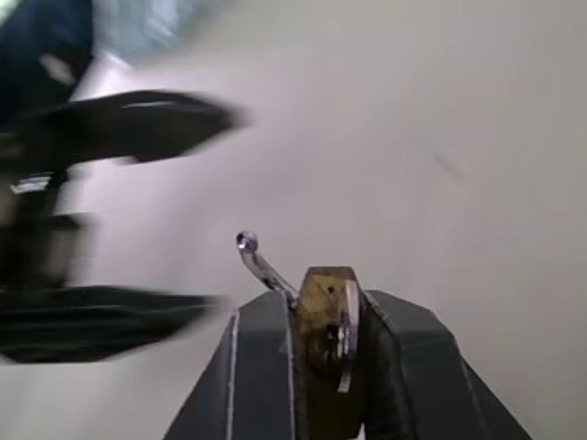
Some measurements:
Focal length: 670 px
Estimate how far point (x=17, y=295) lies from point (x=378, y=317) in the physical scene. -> 147mm.
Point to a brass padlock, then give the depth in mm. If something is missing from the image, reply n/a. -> (x=328, y=344), 88mm
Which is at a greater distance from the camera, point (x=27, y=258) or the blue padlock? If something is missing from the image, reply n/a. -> n/a
